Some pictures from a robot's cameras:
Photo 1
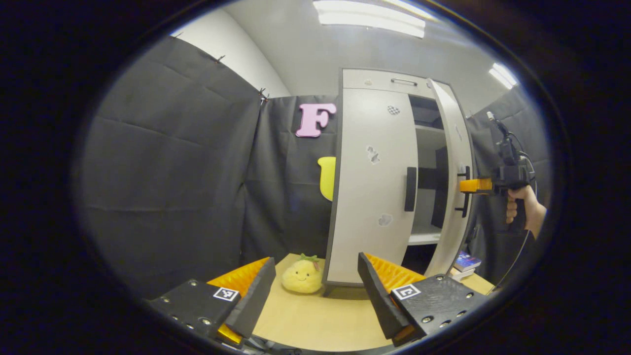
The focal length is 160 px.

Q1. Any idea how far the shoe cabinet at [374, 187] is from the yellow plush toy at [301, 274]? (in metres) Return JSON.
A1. {"result_m": 0.518}

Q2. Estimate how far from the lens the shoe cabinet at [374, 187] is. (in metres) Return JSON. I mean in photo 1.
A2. {"result_m": 0.462}

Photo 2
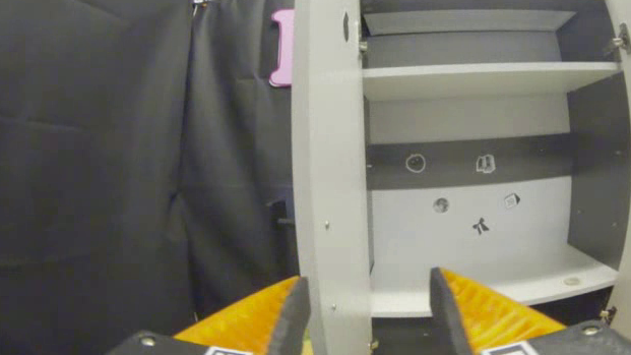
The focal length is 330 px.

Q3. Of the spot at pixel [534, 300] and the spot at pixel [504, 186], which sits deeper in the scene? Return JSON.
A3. {"result": "spot at pixel [504, 186]"}

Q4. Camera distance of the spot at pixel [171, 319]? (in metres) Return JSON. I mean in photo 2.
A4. {"result_m": 1.005}

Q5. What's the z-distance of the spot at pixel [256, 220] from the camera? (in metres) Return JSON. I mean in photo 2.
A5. {"result_m": 0.933}

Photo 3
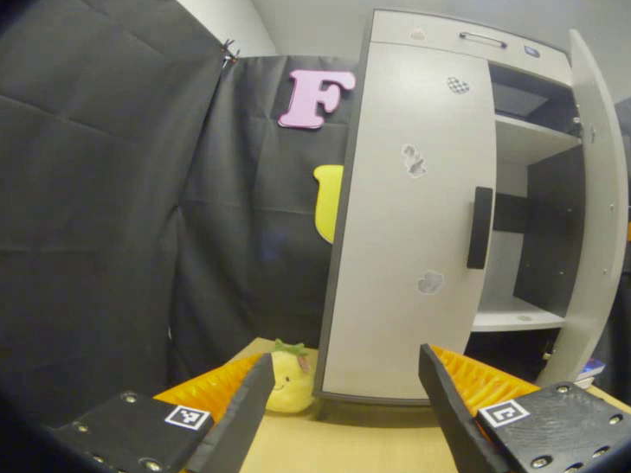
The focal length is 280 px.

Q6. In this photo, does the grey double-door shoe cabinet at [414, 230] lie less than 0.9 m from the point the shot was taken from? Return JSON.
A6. {"result": true}

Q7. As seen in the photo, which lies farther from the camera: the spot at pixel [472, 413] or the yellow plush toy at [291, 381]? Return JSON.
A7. {"result": "yellow plush toy at [291, 381]"}

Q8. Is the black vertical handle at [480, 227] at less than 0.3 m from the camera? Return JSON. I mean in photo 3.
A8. {"result": false}

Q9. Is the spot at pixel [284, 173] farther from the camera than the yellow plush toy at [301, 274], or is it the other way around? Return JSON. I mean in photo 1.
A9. {"result": "spot at pixel [284, 173]"}

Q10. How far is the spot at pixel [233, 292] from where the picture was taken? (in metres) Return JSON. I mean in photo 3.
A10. {"result_m": 1.026}

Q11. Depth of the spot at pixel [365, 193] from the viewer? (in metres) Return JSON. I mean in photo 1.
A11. {"result_m": 0.467}

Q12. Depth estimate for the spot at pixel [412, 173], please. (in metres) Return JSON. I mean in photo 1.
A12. {"result_m": 0.407}

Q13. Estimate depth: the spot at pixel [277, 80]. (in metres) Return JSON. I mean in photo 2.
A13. {"result_m": 0.885}

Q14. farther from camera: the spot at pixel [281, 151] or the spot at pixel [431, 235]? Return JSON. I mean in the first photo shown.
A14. {"result": "spot at pixel [281, 151]"}

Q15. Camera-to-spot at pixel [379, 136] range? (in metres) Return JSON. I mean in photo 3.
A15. {"result_m": 0.441}

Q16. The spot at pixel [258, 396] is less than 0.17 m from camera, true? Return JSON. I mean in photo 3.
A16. {"result": true}

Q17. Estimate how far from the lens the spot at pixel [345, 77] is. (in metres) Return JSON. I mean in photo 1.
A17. {"result_m": 0.510}

